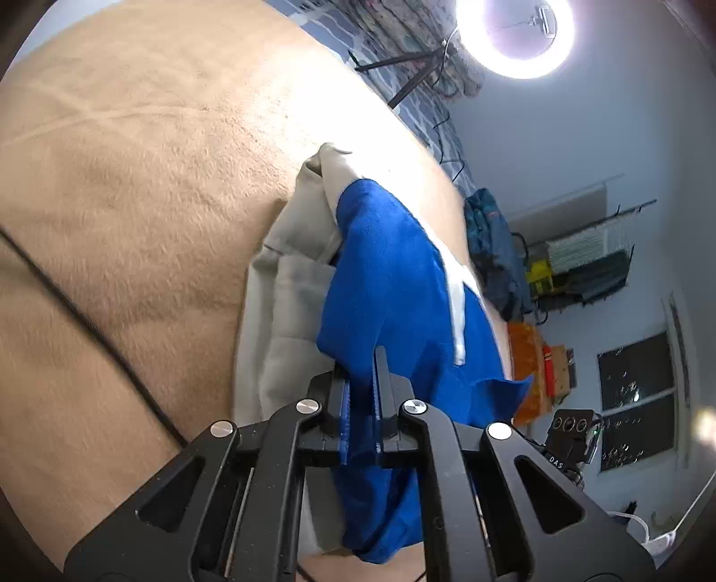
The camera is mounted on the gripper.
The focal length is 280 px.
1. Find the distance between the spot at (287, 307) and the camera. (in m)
Roughly 0.134 metres.
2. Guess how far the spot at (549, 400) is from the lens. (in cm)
It's 177.5 centimetres away.
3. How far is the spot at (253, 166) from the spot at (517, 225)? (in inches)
Close to 104.5 inches.
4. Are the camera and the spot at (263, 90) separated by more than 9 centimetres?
Yep
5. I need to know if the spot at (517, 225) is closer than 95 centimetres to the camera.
Nope
